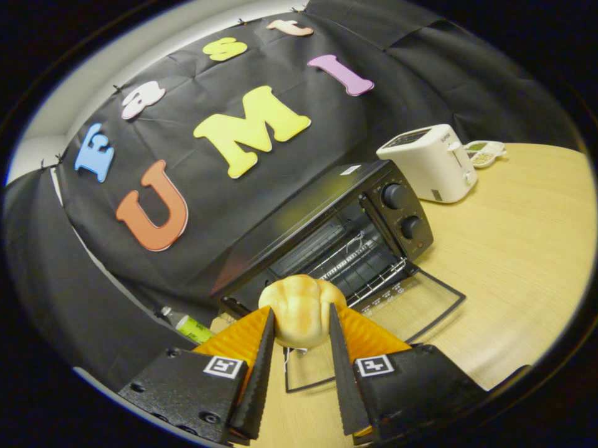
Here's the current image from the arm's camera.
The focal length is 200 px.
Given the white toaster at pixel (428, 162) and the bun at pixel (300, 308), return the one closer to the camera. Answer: The bun.
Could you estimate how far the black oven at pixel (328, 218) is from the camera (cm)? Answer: ~24.0 cm.
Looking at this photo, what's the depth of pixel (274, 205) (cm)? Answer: ~62.6 cm.
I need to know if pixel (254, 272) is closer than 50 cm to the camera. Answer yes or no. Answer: Yes.
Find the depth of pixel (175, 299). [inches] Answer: ~25.8 in.
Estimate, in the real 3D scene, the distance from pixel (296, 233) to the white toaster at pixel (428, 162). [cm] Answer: ~29.2 cm.
